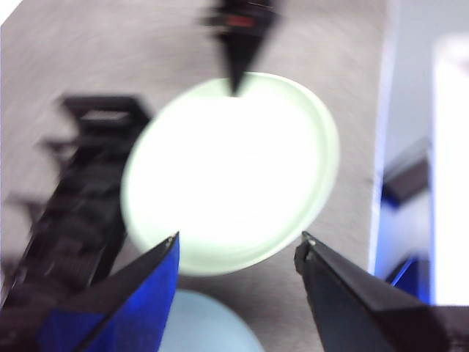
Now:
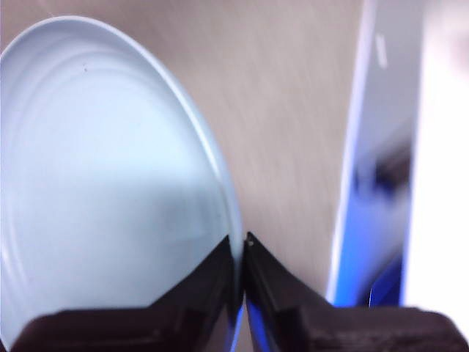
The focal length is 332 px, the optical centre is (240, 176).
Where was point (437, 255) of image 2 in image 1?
[459, 203]
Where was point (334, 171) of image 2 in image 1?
[369, 145]
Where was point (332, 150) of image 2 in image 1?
[366, 129]
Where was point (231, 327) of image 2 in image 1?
on the gripper
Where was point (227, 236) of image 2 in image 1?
on the gripper
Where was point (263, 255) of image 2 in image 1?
on the gripper
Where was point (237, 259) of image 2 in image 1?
on the gripper
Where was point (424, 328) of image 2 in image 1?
on the gripper
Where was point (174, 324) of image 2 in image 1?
on the gripper
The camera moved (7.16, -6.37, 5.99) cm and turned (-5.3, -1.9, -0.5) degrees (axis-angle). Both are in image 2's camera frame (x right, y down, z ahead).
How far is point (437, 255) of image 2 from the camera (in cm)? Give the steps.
Match in image 1: (459, 203)
Lens distortion: small
Without the rotation = (459, 203) rotated by (5.3, 1.9, 0.5) degrees = (474, 174)
Shift in y = 174 - 255 = -81 px
Pixels from centre = 174 - 176 = -2 px
Depth = (focal length * move down - pixels from centre * move ahead) / shift = (332 * (-6.37) - (-2) * 5.99) / (-81) = (-2114.84 - (-11.98)) / (-81) = -2102.86 / (-81) = 26.0 cm
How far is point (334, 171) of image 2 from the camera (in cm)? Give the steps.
Match in image 1: (369, 145)
Lens distortion: small
Without the rotation = (369, 145) rotated by (5.3, 1.9, 0.5) degrees = (384, 114)
Shift in y = 114 - 171 = -57 px
Pixels from centre = 114 - 176 = -62 px
Depth = (focal length * move down - pixels from centre * move ahead) / shift = (332 * (-6.37) - (-62) * 5.99) / (-57) = (-2114.84 - (-371.38)) / (-57) = -1743.46 / (-57) = 30.6 cm
